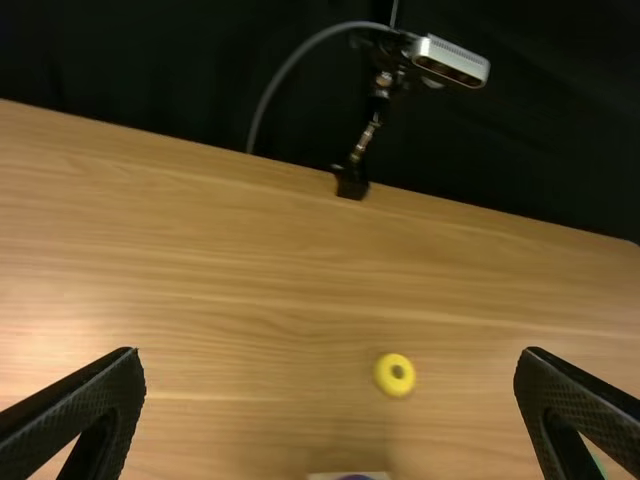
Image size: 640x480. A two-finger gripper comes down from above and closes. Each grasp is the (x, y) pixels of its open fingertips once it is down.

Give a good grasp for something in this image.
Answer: [[376, 350], [406, 403]]

